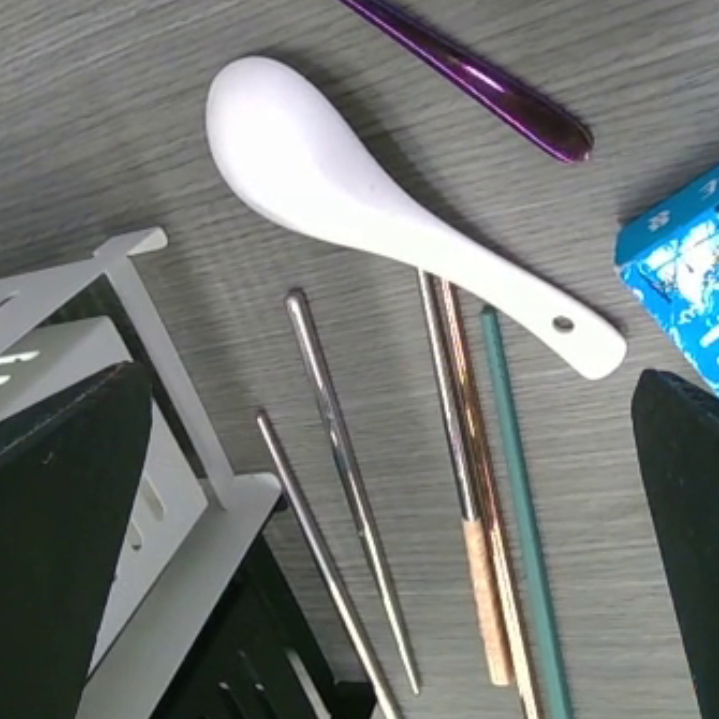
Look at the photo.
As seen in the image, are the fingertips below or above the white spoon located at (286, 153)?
below

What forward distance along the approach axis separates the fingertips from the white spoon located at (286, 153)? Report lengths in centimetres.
8.6 centimetres

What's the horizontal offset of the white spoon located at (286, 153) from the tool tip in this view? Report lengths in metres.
0.028 metres to the left

